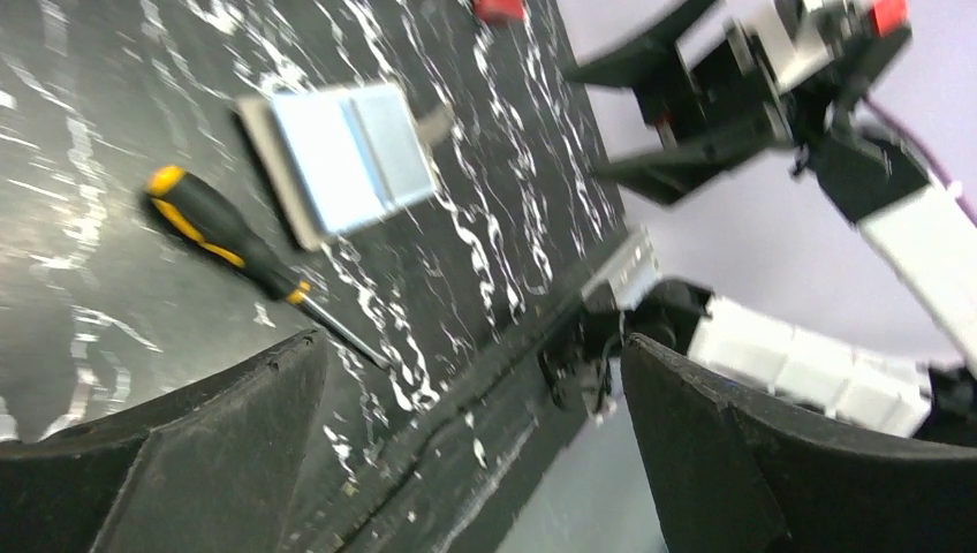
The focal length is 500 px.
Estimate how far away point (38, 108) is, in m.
0.24
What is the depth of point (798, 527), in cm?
6.7
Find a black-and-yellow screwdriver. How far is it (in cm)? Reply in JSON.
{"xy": [202, 213], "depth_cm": 26.9}
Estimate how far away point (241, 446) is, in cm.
9.6
